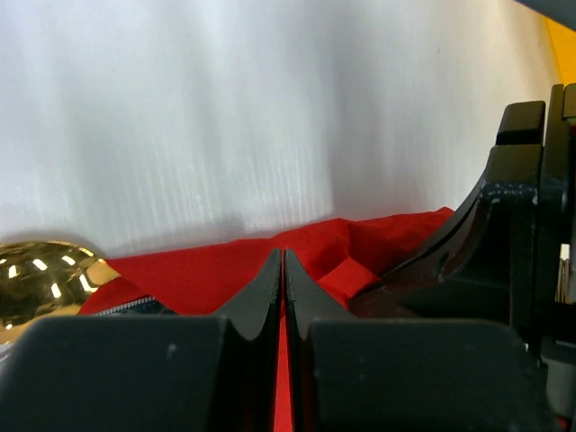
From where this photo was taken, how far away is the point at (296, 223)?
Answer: Approximately 18.2 centimeters.
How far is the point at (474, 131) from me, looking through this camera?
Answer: It's roughly 21.2 centimeters from the lens.
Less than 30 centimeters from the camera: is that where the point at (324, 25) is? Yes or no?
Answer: yes
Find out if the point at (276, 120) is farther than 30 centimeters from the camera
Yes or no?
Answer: no
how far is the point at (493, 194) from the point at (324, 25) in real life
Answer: Roughly 13.2 centimeters.
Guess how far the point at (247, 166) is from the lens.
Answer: Depth: 17.0 centimeters.
